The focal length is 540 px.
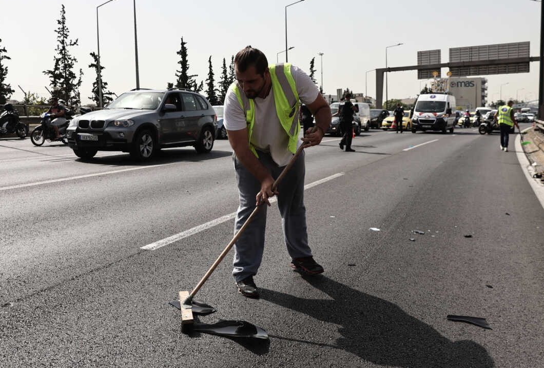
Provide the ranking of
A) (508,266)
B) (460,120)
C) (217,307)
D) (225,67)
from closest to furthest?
(217,307) → (508,266) → (460,120) → (225,67)

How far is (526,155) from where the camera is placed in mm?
17540

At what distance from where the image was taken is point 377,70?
2241 inches

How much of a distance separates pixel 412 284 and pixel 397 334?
38.3 inches

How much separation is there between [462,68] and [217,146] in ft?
155

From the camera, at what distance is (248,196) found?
3.84 meters

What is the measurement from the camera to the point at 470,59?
201 ft

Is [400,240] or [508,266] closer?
[508,266]

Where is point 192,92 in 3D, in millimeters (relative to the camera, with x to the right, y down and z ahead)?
(-2184, -2507, 14748)

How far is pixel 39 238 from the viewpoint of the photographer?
5.10 meters

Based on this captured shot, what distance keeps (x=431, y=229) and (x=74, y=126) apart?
31.3 ft

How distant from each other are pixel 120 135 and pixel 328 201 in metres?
6.35

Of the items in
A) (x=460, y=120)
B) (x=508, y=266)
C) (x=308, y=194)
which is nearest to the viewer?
(x=508, y=266)

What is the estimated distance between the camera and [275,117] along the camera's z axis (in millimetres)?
3672

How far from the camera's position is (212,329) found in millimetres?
3024

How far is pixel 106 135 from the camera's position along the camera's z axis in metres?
12.2

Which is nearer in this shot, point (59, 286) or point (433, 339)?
point (433, 339)

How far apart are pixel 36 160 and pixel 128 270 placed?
31.5 ft

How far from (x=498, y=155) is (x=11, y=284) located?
1605cm

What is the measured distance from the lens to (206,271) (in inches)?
162

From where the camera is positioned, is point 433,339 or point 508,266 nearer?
point 433,339

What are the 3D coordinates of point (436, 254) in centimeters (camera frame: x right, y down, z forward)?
(147, 63, 481)

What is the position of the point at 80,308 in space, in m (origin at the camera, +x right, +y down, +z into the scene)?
(-1.18, 0.77, 3.32)
